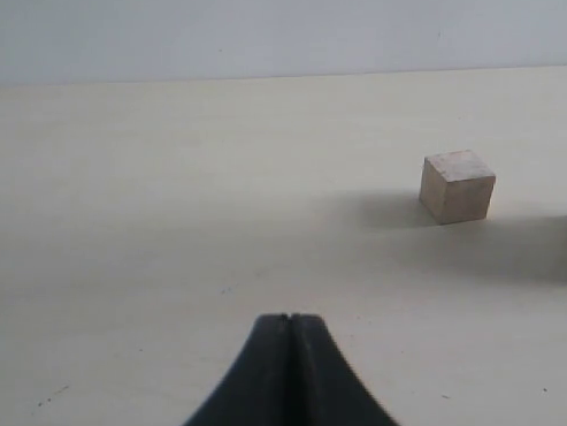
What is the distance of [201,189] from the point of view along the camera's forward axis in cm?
47.9

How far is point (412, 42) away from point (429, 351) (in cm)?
42.8

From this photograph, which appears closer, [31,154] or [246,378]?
[246,378]

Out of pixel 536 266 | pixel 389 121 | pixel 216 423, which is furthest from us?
pixel 389 121

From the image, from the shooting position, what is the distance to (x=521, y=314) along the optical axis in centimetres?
36.0

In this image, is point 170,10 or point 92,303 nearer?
point 92,303

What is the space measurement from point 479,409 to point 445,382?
22 mm

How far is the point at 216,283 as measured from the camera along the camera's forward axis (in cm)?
38.7

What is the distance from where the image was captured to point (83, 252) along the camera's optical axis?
416 millimetres

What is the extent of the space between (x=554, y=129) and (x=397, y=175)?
0.604 ft

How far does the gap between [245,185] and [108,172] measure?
125mm

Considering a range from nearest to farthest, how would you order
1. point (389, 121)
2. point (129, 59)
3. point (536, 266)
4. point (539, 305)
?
point (539, 305)
point (536, 266)
point (389, 121)
point (129, 59)

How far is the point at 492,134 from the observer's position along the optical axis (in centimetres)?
54.8

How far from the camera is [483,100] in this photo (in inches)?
23.96

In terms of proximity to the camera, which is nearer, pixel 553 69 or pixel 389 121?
pixel 389 121

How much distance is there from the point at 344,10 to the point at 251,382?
1.961ft

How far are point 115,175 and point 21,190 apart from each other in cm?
7.7

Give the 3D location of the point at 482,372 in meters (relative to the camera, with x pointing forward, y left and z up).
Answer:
(0.325, -0.113, -0.091)

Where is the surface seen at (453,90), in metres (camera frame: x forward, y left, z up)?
(0.631, -0.190, 0.137)

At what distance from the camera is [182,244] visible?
421mm

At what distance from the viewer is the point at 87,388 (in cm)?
32.1

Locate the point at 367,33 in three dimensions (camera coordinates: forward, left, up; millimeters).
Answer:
(644, -96, 204)

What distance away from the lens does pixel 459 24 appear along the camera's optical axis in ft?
2.119
